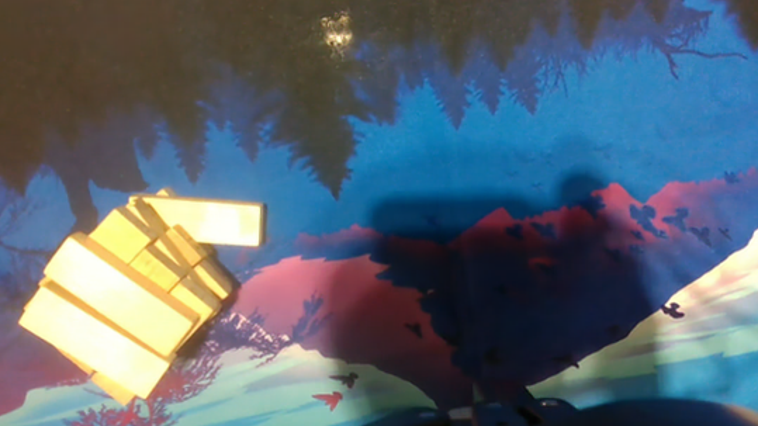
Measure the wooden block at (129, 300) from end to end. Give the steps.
True span ~ 7.4 cm
Edge pixels: (59, 250), (182, 337)
Span in pixels = sqrt((182 - 59)**2 + (337 - 250)**2) = 151 px
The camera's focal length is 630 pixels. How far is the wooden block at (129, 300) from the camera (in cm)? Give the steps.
Distance from the camera = focal length * true span / span in pixels = 630 * 7.4 / 151 = 30.9 cm
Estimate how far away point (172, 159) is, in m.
0.401
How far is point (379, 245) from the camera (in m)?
0.419
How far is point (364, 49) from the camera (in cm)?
39.2
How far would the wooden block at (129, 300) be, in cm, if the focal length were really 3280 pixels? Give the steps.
Distance from the camera = focal length * true span / span in pixels = 3280 * 7.4 / 151 = 160.7 cm
